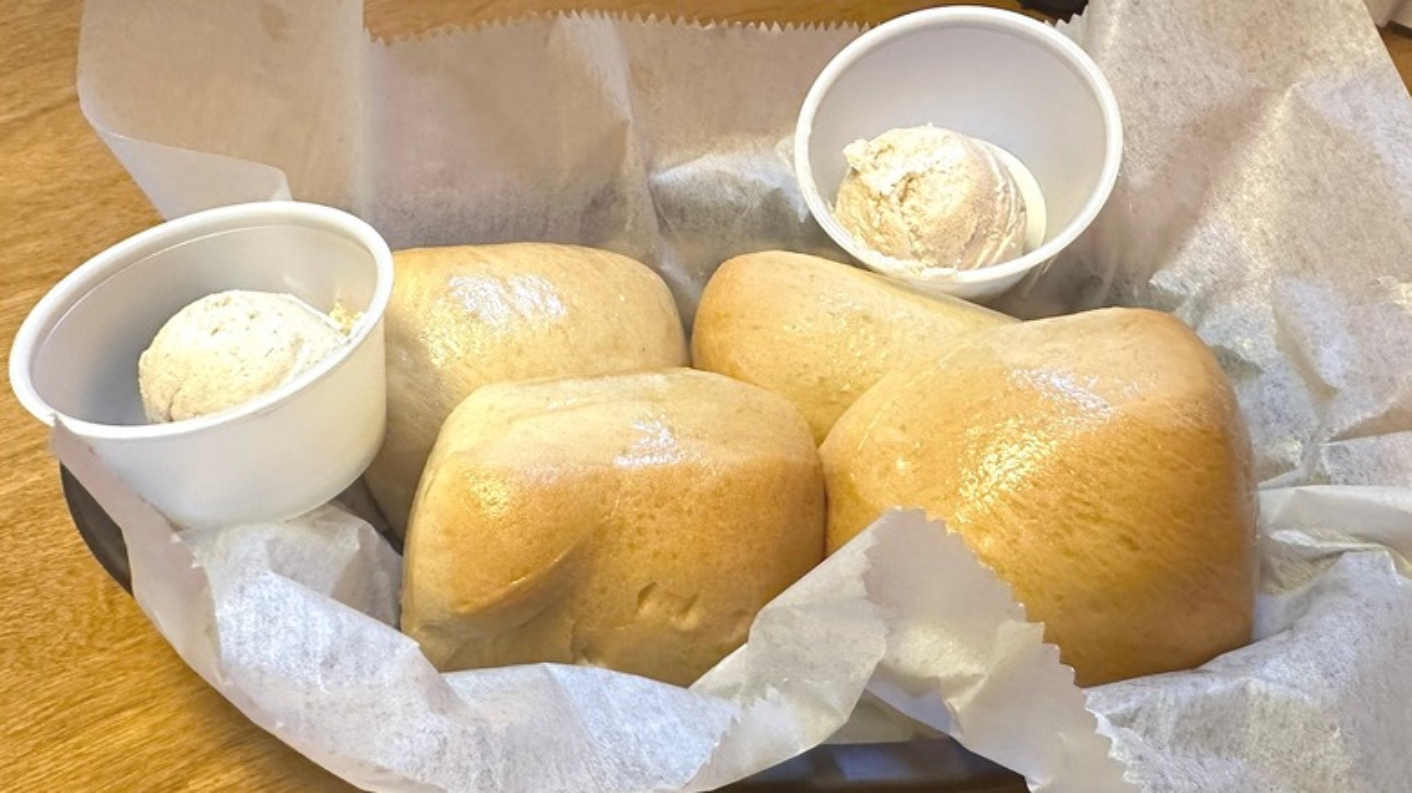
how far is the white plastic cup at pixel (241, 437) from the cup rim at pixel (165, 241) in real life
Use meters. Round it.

0.05 m

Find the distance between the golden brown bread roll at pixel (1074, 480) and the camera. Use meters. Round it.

0.33 m

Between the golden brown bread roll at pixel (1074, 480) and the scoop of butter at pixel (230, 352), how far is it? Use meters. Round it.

0.15 m

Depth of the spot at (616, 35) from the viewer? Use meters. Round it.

0.41 m

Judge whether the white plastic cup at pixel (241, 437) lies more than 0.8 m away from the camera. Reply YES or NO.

NO

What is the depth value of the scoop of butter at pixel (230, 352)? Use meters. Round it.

0.34 m

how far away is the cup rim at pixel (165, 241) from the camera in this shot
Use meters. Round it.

0.35 m

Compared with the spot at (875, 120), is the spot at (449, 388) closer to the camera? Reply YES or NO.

YES

